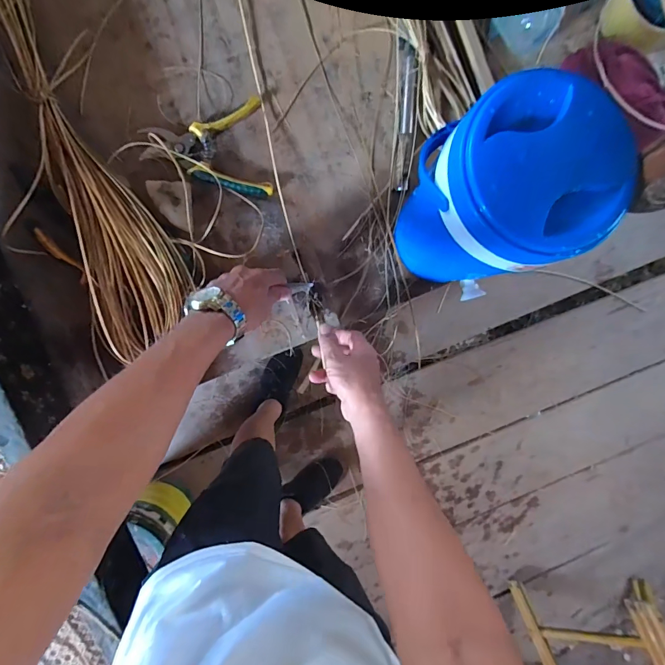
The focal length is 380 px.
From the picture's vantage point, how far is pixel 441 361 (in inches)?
51.42

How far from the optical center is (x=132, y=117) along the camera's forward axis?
1.761 feet

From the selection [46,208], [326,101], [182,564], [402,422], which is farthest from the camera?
[402,422]

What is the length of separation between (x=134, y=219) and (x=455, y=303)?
1.035 meters

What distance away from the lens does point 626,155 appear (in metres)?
0.344

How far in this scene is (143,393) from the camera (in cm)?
31.0

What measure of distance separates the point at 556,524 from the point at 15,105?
172.3 centimetres

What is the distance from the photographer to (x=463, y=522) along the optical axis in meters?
1.287

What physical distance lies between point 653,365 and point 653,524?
1.827 ft

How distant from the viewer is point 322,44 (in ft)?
1.872

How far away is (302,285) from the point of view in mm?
544

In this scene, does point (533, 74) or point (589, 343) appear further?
point (589, 343)

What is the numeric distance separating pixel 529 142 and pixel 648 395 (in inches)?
56.92

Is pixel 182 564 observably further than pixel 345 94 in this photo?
No

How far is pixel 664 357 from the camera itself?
4.432ft

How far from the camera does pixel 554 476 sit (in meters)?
1.319

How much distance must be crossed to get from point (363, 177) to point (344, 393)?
0.335 meters

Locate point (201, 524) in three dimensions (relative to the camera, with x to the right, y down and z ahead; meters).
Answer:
(-0.179, 0.261, 0.514)

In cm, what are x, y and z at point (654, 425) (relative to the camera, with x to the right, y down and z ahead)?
(114.1, 32.9, 133.3)

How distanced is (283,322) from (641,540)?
1557 mm

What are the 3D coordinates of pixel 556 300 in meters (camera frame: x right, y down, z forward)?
(0.811, -0.116, 1.362)

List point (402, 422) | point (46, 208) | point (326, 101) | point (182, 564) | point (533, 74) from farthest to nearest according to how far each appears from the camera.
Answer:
1. point (402, 422)
2. point (326, 101)
3. point (46, 208)
4. point (182, 564)
5. point (533, 74)

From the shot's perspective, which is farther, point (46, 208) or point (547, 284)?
point (547, 284)
